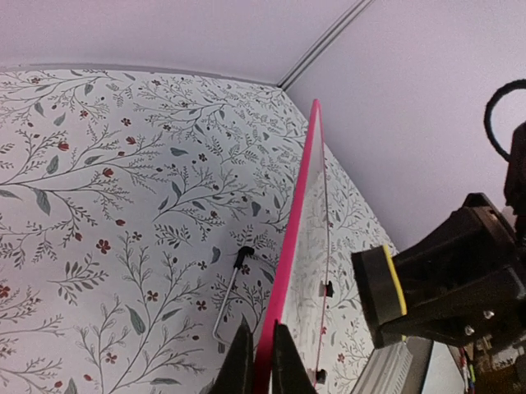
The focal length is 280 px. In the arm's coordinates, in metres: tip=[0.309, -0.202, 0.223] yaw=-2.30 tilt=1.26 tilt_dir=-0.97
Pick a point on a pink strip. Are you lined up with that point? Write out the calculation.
Pink strip: pixel (276, 304)
Spot straight below the gripper: (128, 362)
Offset right in the picture ~ 0.011 m
Offset up in the picture ~ 0.015 m
Picture right, in the arm's axes = (cos(yaw), sin(yaw)) = (cos(-2.30), sin(-2.30)) = (-0.666, -0.746)
Picture up, in the arm's axes = (-sin(yaw), cos(yaw)) = (0.746, -0.666)
Move = offset right * picture right + offset up * picture up = 0.011 * (-0.666, -0.746) + 0.015 * (0.746, -0.666) = (0.004, -0.018) m
New position = tip + move = (0.309, -0.202) + (0.004, -0.018) = (0.313, -0.220) m
Distance to move = sqrt(0.004**2 + (-0.018)**2) = 0.018 m
Lined up (within 0.02 m)? 0.018 < 0.02, so yes
